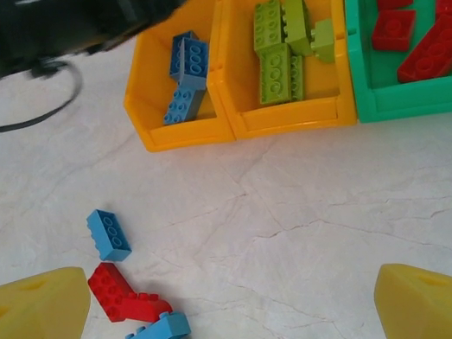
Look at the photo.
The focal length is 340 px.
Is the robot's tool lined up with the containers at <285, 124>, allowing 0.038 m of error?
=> no
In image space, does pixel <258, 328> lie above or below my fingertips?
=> below
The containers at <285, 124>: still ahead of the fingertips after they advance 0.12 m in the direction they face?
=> yes
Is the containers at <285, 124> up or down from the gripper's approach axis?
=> down
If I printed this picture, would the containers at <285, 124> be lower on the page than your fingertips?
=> no
